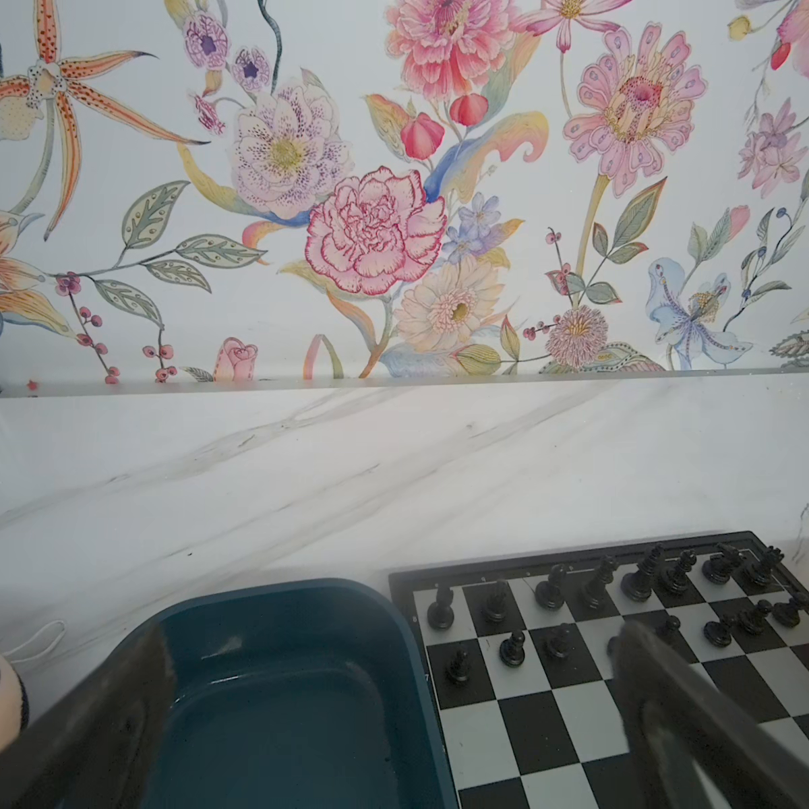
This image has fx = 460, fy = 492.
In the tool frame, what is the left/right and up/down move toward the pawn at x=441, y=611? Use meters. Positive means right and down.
(0.036, 0.171)
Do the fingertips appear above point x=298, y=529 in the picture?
no
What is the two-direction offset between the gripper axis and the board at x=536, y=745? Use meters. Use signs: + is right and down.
(0.083, 0.193)
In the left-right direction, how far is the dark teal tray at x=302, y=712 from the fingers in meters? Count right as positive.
-0.052
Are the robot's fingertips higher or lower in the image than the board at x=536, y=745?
higher
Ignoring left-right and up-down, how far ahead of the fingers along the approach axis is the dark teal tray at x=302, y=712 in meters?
0.103
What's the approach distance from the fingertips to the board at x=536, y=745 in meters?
0.083
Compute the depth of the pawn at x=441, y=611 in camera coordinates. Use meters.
0.305
